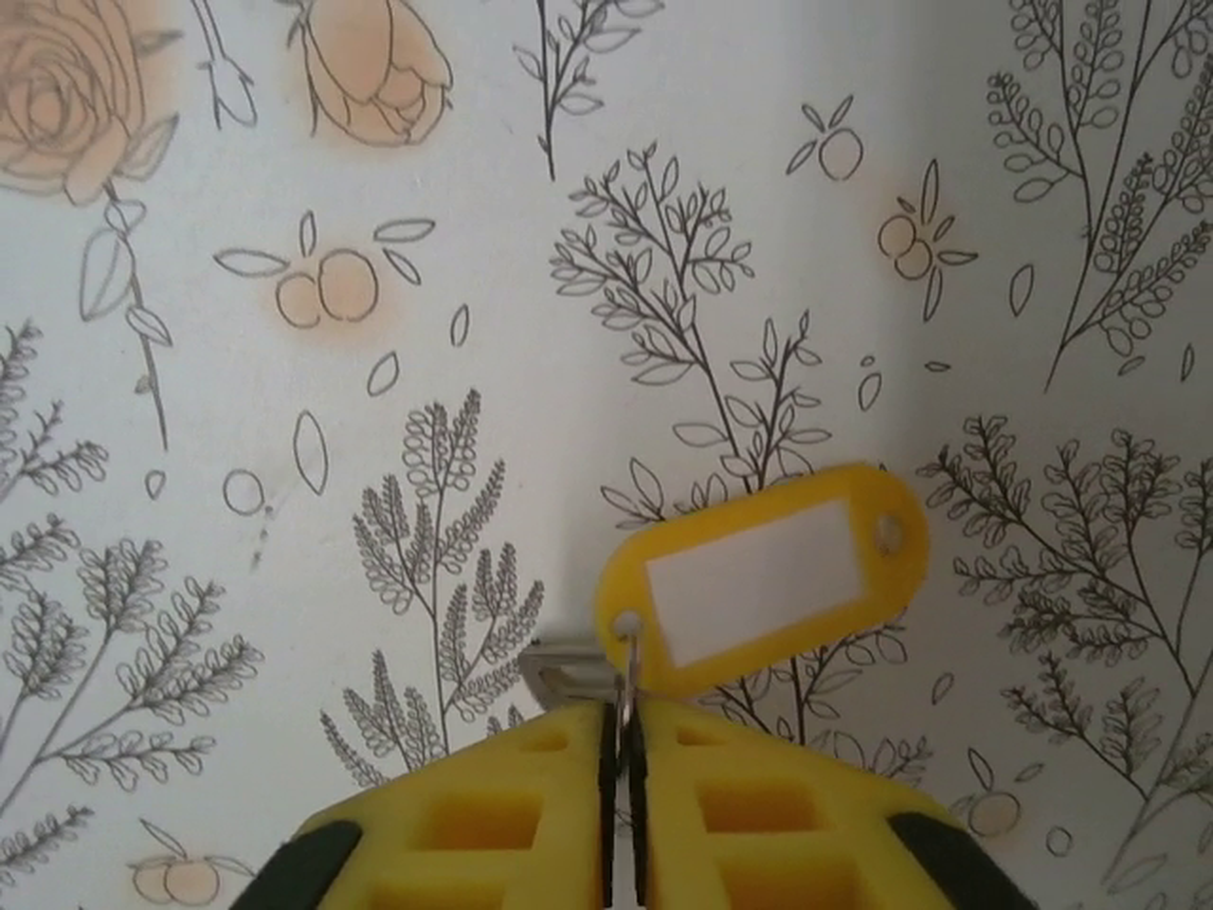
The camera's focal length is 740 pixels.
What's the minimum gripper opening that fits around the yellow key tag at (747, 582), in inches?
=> 0.9 inches
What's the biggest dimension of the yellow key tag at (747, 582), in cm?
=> 4.9 centimetres
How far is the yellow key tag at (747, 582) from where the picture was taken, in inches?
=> 4.0 inches
